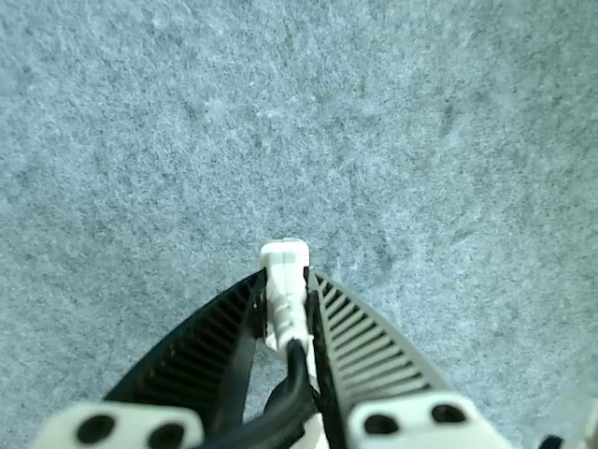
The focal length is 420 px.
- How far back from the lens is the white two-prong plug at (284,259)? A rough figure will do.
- 14 cm
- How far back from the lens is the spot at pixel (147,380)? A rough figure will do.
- 9 cm
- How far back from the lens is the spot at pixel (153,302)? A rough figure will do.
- 21 cm
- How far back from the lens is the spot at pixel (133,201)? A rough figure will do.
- 18 cm
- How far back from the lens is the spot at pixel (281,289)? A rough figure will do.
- 13 cm
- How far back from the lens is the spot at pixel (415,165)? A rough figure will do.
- 19 cm
